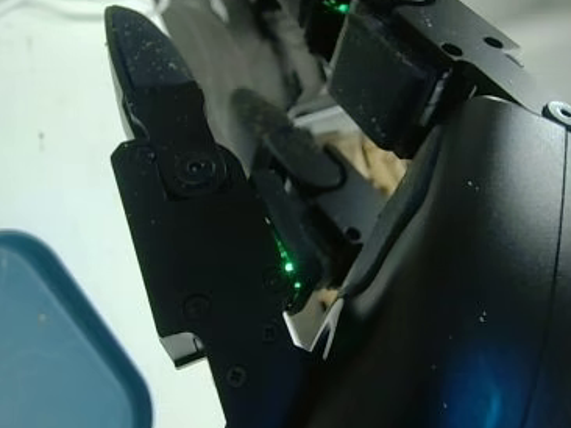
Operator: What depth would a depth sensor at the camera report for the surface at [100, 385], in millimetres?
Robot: 286 mm
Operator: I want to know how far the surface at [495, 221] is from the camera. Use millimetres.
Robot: 62 mm
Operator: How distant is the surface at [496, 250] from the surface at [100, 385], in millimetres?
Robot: 281 mm
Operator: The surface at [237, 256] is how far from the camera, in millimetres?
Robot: 78 mm
